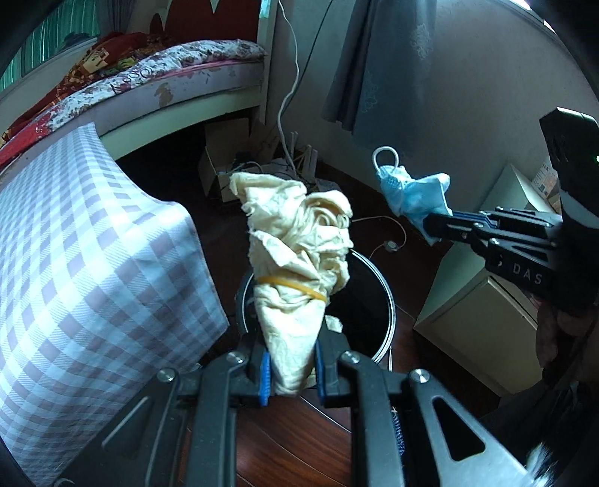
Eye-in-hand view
- Estimate, in the real 3D scene, the distance from the spot at pixel (488, 263) to the spot at pixel (401, 91).
A: 25.5 cm B: 49.9 cm
- B
- Find the depth of the spot at pixel (401, 91).
A: 38.6 cm B: 58.1 cm
- A
- How far back from the lens is the spot at pixel (309, 407)?
A: 42.4 cm B: 59.8 cm C: 84.2 cm
- A
